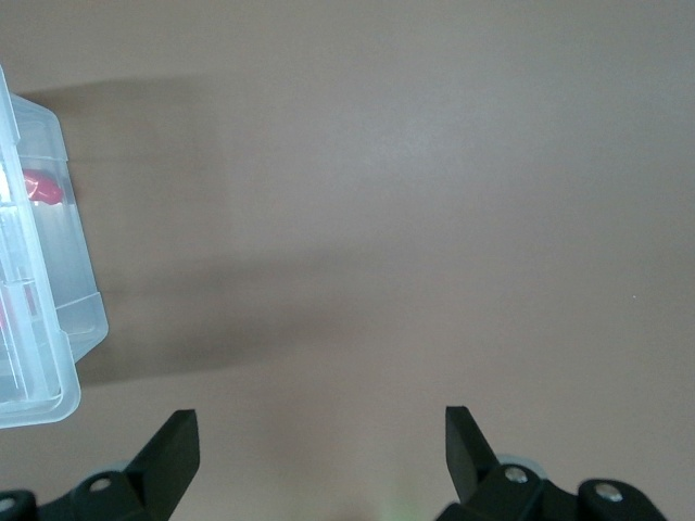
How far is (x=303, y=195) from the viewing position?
59.1cm

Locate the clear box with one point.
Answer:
[50, 369]

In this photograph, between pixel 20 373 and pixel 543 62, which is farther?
pixel 543 62

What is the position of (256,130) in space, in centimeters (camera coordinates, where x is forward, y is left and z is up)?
(57.7, 12.9, 18.1)

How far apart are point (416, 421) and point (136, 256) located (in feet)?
1.595

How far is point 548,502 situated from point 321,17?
59.8cm

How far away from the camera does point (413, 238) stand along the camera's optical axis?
60.1 centimetres

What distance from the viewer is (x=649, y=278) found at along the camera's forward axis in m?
0.609

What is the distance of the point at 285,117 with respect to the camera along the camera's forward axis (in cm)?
57.4

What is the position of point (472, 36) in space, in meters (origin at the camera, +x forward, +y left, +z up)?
(0.556, -0.164, 0.301)

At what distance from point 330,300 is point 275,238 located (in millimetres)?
120

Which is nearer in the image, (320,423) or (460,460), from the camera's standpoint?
(460,460)

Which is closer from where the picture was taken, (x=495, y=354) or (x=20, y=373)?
(x=20, y=373)

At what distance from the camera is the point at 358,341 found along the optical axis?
626mm

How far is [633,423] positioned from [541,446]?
14.6 centimetres

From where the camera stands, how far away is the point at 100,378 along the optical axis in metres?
0.635

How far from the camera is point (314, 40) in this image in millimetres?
558

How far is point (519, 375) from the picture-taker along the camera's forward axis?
634mm
